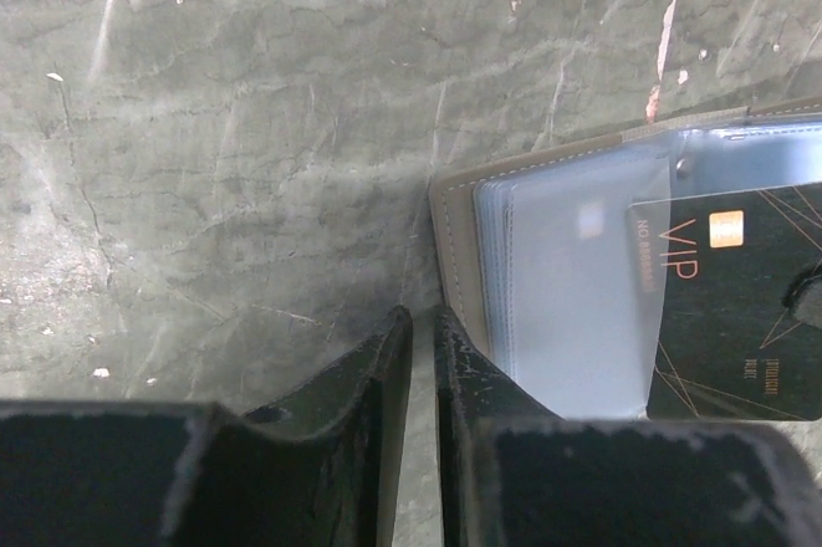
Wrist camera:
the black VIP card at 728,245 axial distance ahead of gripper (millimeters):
19
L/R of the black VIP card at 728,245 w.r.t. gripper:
right
